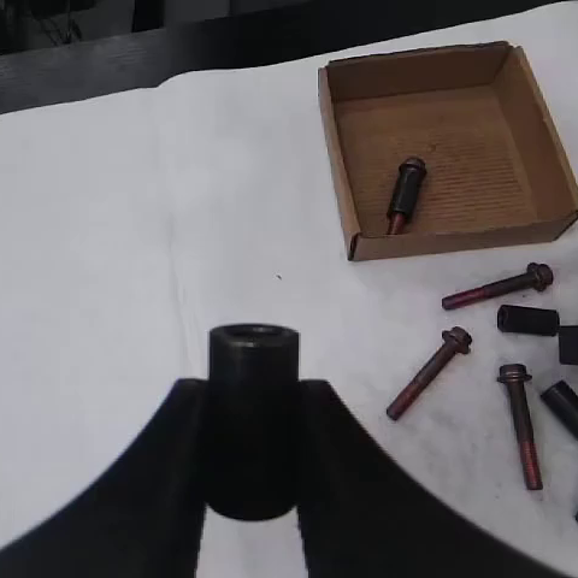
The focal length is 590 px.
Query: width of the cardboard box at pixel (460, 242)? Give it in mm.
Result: 159 mm.
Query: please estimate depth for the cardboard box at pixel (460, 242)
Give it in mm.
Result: 411 mm.
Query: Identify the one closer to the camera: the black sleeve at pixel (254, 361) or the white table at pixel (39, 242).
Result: The black sleeve.
